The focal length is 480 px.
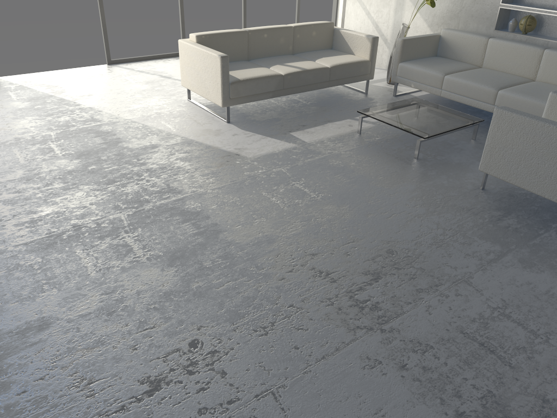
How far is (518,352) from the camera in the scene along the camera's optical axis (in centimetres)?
204

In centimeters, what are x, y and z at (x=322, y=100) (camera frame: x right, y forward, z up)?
(45, 499, 112)

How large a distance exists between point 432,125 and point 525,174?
3.44 ft

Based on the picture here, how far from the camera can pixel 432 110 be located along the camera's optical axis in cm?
422

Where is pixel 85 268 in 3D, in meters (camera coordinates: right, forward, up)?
(-0.98, 2.45, -0.30)

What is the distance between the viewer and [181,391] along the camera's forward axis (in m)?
1.81

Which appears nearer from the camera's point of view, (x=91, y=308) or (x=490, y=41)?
(x=91, y=308)

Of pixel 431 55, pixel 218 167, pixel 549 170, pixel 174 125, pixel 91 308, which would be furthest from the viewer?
pixel 431 55

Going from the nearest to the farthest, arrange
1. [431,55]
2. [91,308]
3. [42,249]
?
[91,308] < [42,249] < [431,55]

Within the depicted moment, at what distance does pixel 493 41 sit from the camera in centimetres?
474

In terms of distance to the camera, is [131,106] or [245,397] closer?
[245,397]

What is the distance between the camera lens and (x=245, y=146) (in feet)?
12.7

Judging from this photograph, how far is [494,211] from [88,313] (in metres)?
2.45

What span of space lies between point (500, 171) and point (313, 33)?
285cm

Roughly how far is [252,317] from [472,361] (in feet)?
3.10

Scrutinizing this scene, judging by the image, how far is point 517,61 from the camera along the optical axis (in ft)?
15.1

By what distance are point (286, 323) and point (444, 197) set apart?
64.0 inches

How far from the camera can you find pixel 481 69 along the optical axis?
4795 mm

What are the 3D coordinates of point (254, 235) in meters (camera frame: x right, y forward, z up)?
(-0.13, 2.75, -0.15)

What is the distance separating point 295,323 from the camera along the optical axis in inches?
84.6

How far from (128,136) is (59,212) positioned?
123 centimetres

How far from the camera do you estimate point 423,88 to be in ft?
15.9

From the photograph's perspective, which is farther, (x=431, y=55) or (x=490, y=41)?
(x=431, y=55)
